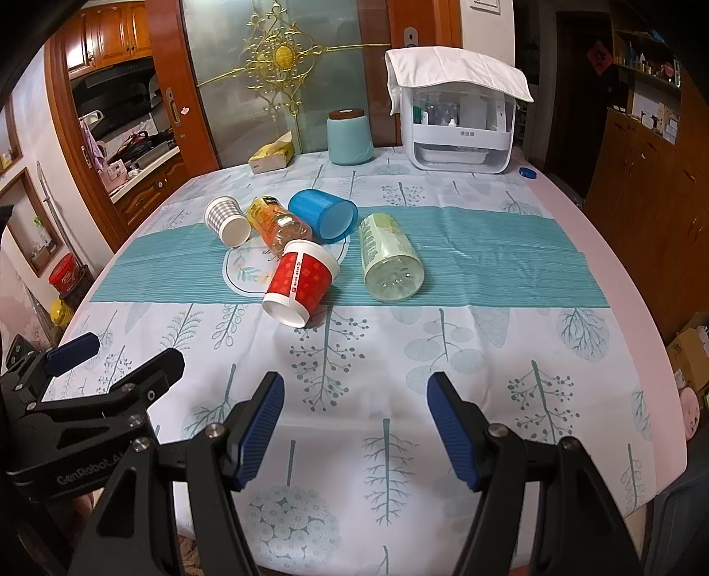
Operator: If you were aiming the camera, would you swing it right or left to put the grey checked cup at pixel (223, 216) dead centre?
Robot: left
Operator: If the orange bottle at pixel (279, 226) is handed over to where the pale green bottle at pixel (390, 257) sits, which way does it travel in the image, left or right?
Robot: right
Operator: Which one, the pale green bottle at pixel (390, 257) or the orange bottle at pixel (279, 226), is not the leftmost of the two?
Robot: the pale green bottle
